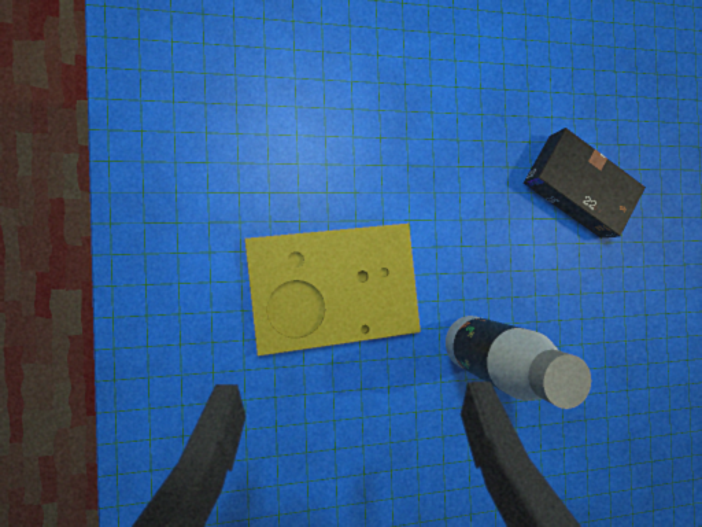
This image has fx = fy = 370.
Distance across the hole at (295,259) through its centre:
1.2 centimeters
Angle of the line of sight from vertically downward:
10°
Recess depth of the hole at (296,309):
0.5 centimeters
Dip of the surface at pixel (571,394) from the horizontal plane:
0°
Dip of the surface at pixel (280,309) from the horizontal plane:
0°
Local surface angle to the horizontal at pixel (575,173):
0°
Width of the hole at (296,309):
4.4 centimeters
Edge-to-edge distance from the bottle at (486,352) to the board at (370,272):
2.6 centimeters
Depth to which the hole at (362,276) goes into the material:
0.6 centimeters
